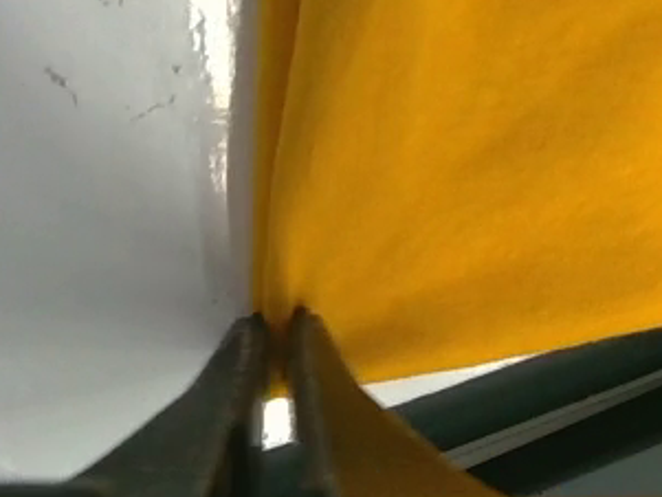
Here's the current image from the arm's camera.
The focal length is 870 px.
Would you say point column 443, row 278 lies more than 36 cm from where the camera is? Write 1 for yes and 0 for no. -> 0
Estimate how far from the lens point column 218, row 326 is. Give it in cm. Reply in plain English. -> Point column 218, row 326 sits 14.9 cm from the camera.
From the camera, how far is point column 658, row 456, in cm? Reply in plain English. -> Point column 658, row 456 appears at a camera distance of 22.0 cm.
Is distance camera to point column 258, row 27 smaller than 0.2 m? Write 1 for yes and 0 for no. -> 1
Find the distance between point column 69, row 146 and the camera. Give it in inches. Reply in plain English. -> The distance between the lens and point column 69, row 146 is 4.8 in.
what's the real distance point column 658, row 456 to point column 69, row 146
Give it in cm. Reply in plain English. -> A straight line from point column 658, row 456 to point column 69, row 146 would be 16.8 cm long.
